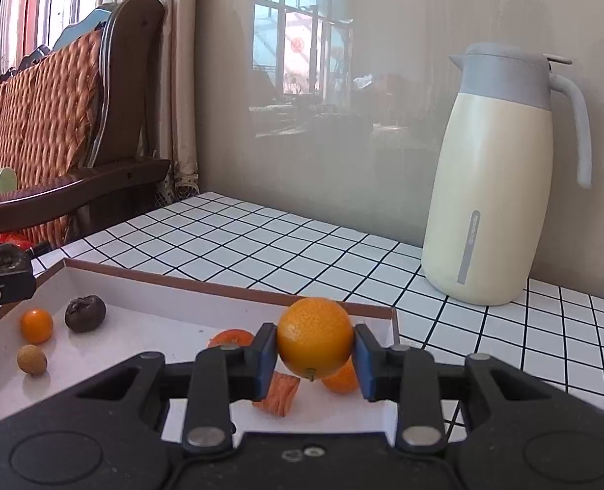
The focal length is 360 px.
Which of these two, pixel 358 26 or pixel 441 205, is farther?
pixel 358 26

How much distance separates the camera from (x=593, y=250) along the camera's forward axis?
1.234 ft

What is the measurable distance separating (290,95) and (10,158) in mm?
953

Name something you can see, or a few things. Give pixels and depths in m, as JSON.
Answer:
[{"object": "cream thermos jug", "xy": [491, 188], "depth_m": 0.316}]

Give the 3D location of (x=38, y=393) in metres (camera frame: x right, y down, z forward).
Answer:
(-0.211, 0.117, 0.219)

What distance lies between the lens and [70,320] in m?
0.283

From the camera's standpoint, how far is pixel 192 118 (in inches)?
26.39

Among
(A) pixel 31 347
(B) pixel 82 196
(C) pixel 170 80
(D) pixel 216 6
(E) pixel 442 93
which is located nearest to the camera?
(A) pixel 31 347

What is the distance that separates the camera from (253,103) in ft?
2.009

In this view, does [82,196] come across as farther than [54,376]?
Yes

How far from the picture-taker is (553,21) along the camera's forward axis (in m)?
0.315

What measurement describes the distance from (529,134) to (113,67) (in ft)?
2.123

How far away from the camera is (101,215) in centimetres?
58.8

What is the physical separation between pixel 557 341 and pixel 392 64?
40.9 cm

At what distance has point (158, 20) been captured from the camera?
578 mm

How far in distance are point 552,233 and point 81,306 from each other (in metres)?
0.550

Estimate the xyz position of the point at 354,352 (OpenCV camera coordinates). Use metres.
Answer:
(0.019, 0.039, 0.127)

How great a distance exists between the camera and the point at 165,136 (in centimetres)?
67.6
